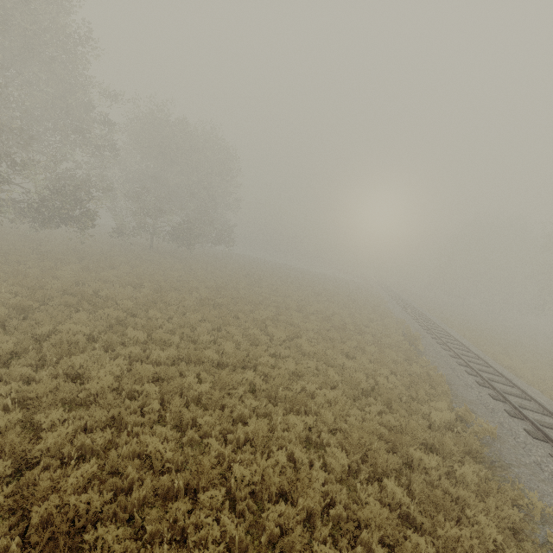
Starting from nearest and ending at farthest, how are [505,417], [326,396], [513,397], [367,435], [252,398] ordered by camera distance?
[367,435] < [252,398] < [326,396] < [505,417] < [513,397]

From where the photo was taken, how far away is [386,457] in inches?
258

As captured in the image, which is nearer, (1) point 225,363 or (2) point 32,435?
(2) point 32,435

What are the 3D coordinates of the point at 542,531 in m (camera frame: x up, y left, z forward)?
(-5.33, -5.55, 5.77)

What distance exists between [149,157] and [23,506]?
29.5 metres

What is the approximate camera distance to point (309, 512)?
5207 millimetres

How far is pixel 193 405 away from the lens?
7.70m

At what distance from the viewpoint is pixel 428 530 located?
5.16 meters

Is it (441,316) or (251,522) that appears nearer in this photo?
(251,522)

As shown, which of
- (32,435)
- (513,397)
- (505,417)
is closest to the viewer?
(32,435)

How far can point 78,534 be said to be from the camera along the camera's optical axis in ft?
13.7

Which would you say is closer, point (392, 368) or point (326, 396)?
point (326, 396)

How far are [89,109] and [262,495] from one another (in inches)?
1018

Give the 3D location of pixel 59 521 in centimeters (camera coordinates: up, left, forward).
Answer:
(-354, 314, 400)

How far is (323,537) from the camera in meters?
4.71

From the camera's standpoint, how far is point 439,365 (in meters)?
14.3

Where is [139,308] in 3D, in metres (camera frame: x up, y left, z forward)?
(-1.57, 6.62, 13.37)

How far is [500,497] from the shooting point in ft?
20.3

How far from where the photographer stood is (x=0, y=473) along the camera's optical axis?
4449 millimetres

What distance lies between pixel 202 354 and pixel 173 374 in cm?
141
